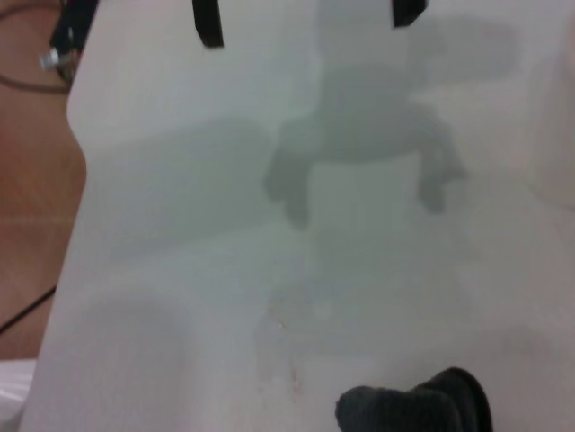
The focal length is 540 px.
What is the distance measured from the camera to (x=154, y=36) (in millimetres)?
378

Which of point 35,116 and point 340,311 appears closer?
point 340,311

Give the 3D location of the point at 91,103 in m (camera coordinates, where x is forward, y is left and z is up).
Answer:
(0.349, 0.129, 0.072)

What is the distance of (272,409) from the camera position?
0.831ft

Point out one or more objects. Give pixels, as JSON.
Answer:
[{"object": "rag", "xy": [409, 408]}]

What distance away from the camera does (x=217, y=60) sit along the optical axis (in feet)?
1.20

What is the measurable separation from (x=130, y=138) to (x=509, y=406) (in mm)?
254

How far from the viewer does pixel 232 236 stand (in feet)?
0.98

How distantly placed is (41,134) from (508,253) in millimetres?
1332

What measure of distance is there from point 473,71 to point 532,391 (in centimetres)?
20.3

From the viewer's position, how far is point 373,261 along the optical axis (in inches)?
11.42

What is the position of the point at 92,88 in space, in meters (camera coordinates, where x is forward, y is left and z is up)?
(0.356, 0.131, 0.083)

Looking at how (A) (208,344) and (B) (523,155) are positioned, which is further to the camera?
(B) (523,155)

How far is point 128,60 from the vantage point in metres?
0.37

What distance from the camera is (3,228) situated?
4.183 feet

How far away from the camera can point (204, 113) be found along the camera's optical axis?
34.3 centimetres

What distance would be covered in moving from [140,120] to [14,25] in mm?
1479

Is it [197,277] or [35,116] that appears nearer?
[197,277]
